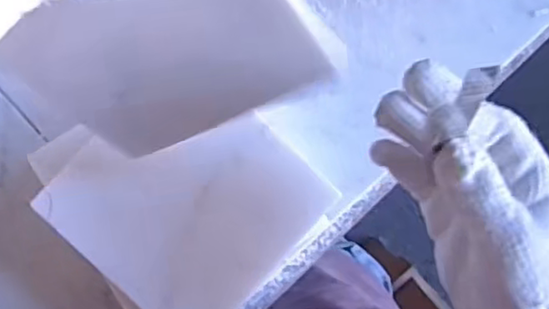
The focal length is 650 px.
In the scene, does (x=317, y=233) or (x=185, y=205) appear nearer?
(x=185, y=205)

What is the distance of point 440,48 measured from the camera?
529 millimetres

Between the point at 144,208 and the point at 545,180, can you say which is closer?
the point at 545,180

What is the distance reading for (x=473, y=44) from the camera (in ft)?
1.744

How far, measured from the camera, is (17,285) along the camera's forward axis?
0.510 metres

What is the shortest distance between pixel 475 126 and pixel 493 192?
34mm

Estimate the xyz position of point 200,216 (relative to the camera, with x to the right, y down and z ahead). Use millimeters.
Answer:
(-51, 43, 448)

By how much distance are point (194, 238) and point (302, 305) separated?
16.5 cm

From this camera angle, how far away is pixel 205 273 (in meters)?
0.449

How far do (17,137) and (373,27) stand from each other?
0.294 meters

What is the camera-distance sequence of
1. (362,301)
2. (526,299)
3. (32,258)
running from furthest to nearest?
1. (362,301)
2. (32,258)
3. (526,299)

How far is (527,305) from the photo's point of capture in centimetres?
32.2

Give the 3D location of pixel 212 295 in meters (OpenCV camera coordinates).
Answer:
(-0.043, 0.097, 0.450)

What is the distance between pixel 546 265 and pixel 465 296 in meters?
0.050

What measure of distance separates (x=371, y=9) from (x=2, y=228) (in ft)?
1.114

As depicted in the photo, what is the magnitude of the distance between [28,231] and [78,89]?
0.621 feet

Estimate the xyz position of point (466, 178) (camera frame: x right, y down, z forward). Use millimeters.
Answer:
(93, 11, 324)

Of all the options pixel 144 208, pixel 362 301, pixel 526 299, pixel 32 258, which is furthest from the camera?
pixel 362 301

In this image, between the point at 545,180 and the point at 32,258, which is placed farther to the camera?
the point at 32,258

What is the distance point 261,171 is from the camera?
0.445 m

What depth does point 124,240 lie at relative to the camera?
44.7 centimetres

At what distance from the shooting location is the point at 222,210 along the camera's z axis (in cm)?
44.7

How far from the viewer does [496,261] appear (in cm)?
32.3
